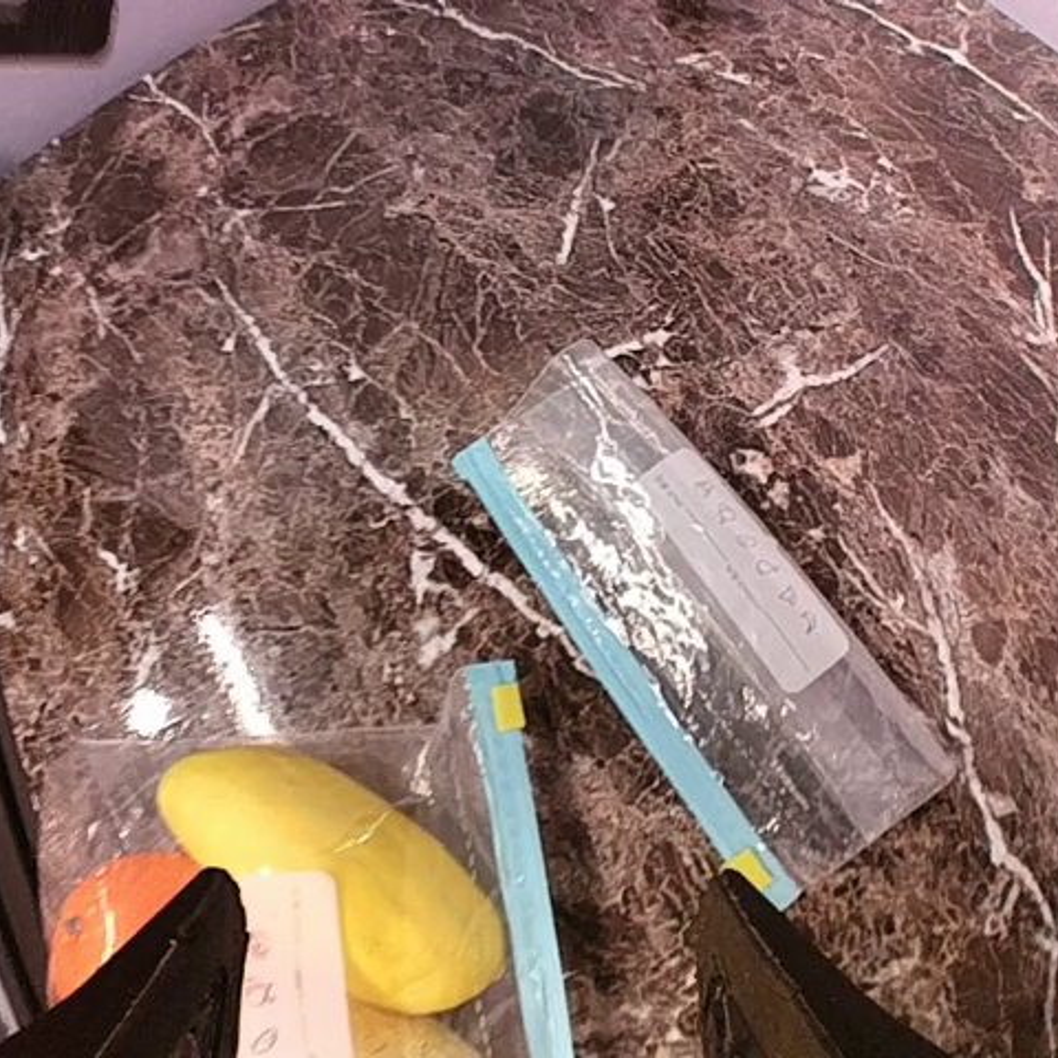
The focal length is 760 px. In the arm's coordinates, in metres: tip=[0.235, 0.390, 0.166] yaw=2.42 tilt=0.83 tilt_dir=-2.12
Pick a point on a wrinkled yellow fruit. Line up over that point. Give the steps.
Wrinkled yellow fruit: at (252, 810)
Spot straight below the gripper: (558, 849)
Gap right in the picture ~ -0.085 m
Gap up in the picture ~ 0.012 m
Picture right, in the arm's axes = (cos(yaw), sin(yaw)) = (cos(2.42), sin(2.42)) = (-0.751, 0.661)
Picture up, in the arm's axes = (-sin(yaw), cos(yaw)) = (-0.661, -0.751)
Move = gap right * picture right + gap up * picture up = -0.085 * (-0.751, 0.661) + 0.012 * (-0.661, -0.751) = (0.056, -0.065) m
Goal = tip + move = (0.235, 0.390) + (0.056, -0.065) = (0.291, 0.325) m
Distance to move = sqrt(0.056**2 + (-0.065)**2) = 0.086 m
Lined up already (within 0.02 m)? 0.086 >= 0.02, so no
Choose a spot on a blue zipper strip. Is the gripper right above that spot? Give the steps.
Blue zipper strip: at (609, 655)
Spot straight below the gripper: (558, 849)
Gap right in the picture ~ 0.020 m
Gap up in the picture ~ 0.065 m
Picture right, in the arm's axes = (cos(yaw), sin(yaw)) = (cos(2.42), sin(2.42)) = (-0.751, 0.661)
Picture up, in the arm's axes = (-sin(yaw), cos(yaw)) = (-0.661, -0.751)
Move = gap right * picture right + gap up * picture up = 0.020 * (-0.751, 0.661) + 0.065 * (-0.661, -0.751) = (-0.058, -0.036) m
Goal = tip + move = (0.235, 0.390) + (-0.058, -0.036) = (0.177, 0.354) m
Distance to move = sqrt((-0.058)**2 + (-0.036)**2) = 0.068 m
Lined up (within 0.02 m)? 0.068 >= 0.02, so no
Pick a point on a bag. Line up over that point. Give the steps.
Bag: at (794, 750)
Spot straight below the gripper: (558, 849)
Gap right in the picture ~ 0.081 m
Gap up in the picture ~ 0.027 m
Picture right, in the arm's axes = (cos(yaw), sin(yaw)) = (cos(2.42), sin(2.42)) = (-0.751, 0.661)
Picture up, in the arm's axes = (-sin(yaw), cos(yaw)) = (-0.661, -0.751)
Move = gap right * picture right + gap up * picture up = 0.081 * (-0.751, 0.661) + 0.027 * (-0.661, -0.751) = (-0.079, 0.033) m
Goal = tip + move = (0.235, 0.390) + (-0.079, 0.033) = (0.156, 0.423) m
Distance to move = sqrt((-0.079)**2 + 0.033**2) = 0.086 m
Lined up already (within 0.02 m)? 0.086 >= 0.02, so no
